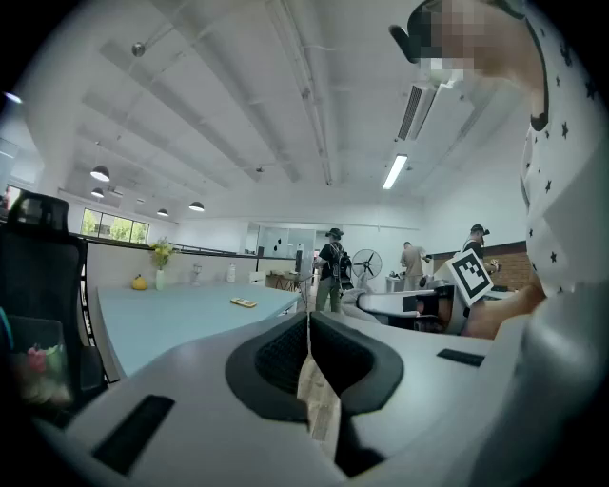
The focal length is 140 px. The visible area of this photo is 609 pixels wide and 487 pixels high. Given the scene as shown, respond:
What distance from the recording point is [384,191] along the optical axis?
12.886 ft

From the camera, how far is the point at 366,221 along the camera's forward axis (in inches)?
155.84

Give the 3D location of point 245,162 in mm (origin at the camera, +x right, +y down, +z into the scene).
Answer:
(-1811, -2440, 3871)

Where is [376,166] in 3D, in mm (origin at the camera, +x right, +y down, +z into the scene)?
(1815, -1917, 3199)

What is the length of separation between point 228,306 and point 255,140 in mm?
3687

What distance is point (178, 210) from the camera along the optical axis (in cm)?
549.4

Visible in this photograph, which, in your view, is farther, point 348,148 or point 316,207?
point 316,207

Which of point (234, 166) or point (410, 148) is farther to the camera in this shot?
point (234, 166)

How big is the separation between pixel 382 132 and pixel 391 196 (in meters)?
2.189

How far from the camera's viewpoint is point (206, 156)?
11.087 ft

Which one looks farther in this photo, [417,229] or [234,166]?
[234,166]

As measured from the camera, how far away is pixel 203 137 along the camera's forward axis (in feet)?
8.199

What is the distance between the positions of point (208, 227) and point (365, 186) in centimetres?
592.3

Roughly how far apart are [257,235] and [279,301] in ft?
17.473

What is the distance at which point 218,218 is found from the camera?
16.785 ft

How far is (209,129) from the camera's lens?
248.1 centimetres

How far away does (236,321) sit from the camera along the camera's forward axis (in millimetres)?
547

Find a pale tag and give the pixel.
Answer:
[320, 400]
